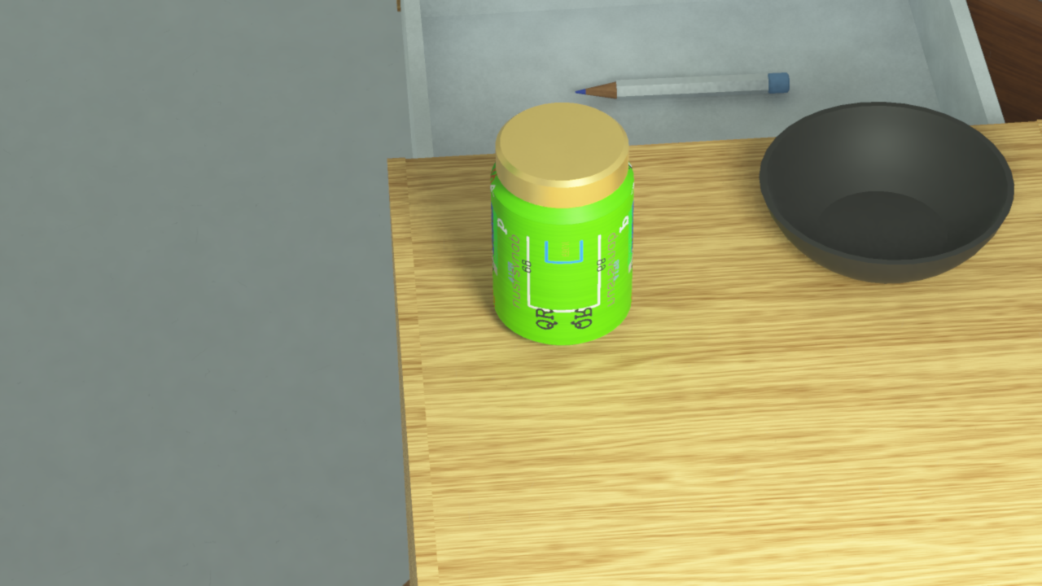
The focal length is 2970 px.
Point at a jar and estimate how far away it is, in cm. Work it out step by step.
Pixel: (562, 224)
Edges: (562, 102), (562, 345)
Span in the image = 345 - 102 = 243 px
True span ≈ 10.5 cm
Depth = focal length · true span / span in the image = 2970 · 10.5 / 243 = 128.3 cm
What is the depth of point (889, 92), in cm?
156.9
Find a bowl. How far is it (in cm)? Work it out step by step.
Pixel: (886, 190)
Edges: (761, 192), (1013, 192)
Span in the image = 1013 - 761 = 252 px
True span ≈ 11.1 cm
Depth = focal length · true span / span in the image = 2970 · 11.1 / 252 = 130.8 cm
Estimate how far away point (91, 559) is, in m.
2.972
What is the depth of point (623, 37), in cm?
160.8
